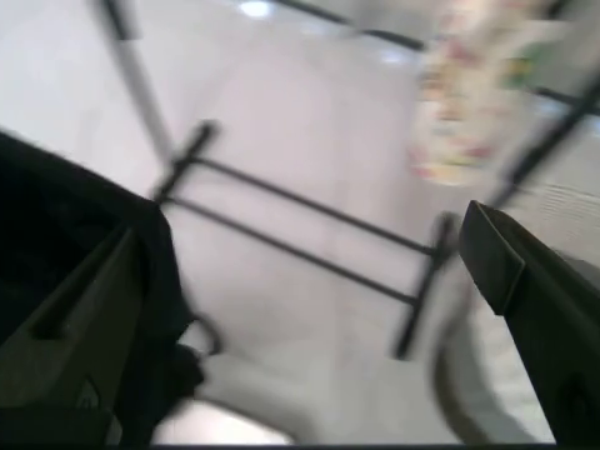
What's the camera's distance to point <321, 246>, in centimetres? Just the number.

106.4

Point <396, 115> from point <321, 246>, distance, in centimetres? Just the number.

50.3

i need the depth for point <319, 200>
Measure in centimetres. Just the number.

112.6

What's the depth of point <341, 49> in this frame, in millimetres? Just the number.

1381

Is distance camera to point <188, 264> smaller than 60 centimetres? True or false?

false

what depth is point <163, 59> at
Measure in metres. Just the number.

1.342

